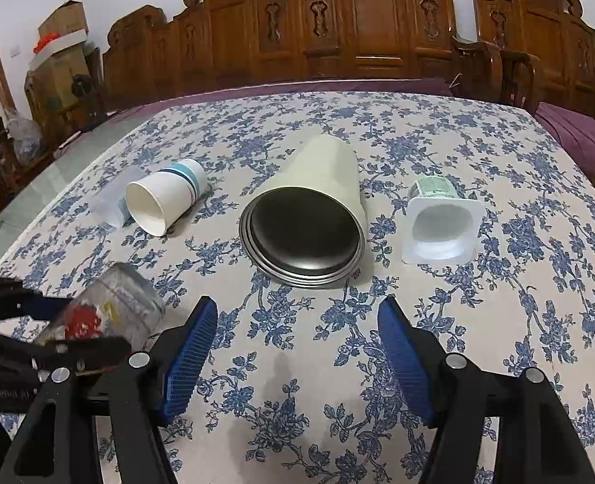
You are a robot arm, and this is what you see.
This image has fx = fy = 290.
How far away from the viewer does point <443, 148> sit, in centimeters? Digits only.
37.0
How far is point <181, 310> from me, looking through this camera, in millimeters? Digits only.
233
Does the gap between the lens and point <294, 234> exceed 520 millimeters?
no
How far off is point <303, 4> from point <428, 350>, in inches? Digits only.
56.2
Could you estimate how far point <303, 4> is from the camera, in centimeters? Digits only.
98.9
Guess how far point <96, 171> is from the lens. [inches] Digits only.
19.9
